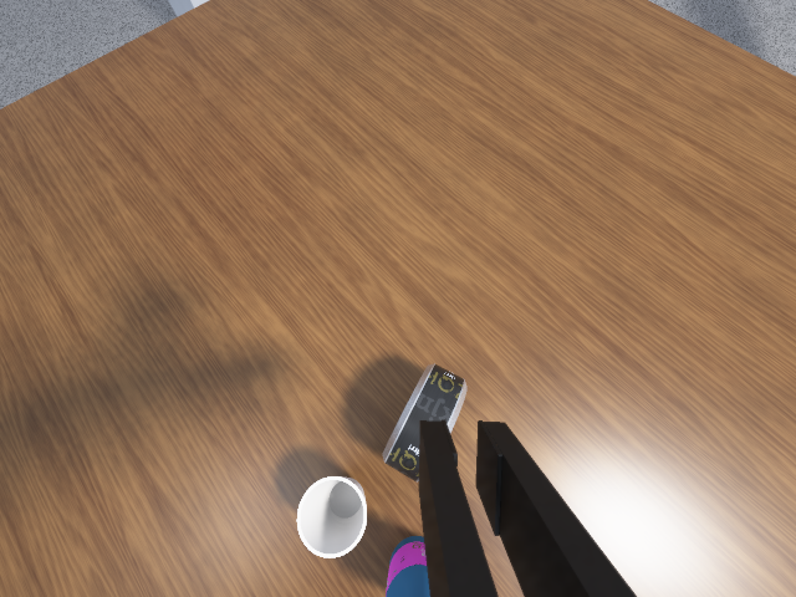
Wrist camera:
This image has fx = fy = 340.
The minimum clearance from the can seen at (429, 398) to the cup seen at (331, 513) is 24 millimeters.
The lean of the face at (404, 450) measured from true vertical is 52 deg.
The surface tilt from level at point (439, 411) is 11 deg.
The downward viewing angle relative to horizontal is 70 deg.
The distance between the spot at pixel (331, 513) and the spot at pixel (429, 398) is 139 millimeters.
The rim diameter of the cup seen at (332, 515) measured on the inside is 44 millimeters.
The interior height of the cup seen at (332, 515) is 55 millimeters.
